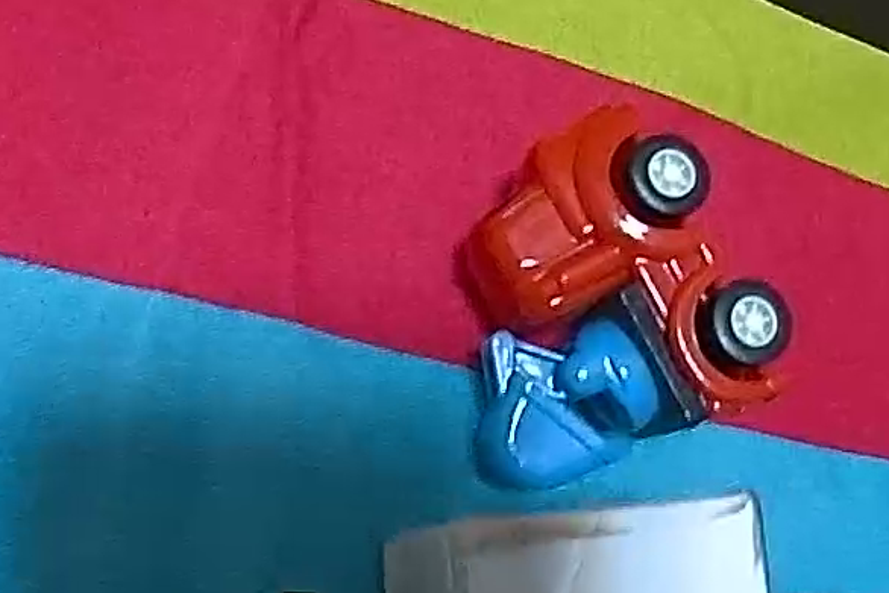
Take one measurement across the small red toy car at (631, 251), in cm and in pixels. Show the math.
Actual size ≈ 4.6 cm
Opposite edges: (515, 193), (790, 330)
Size in the image = √((790 − 515)² + (330 − 193)²) = 307 px
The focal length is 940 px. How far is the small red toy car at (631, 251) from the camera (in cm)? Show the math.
Distance = focal length × actual size ÷ size in the image = 940 × 4.6 ÷ 307 = 14.1 cm
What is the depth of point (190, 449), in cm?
13.1
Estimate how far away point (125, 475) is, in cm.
12.6
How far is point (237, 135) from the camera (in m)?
0.146
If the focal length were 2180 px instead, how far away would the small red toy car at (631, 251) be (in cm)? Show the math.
Distance = focal length × actual size ÷ size in the image = 2180 × 4.6 ÷ 307 = 32.7 cm
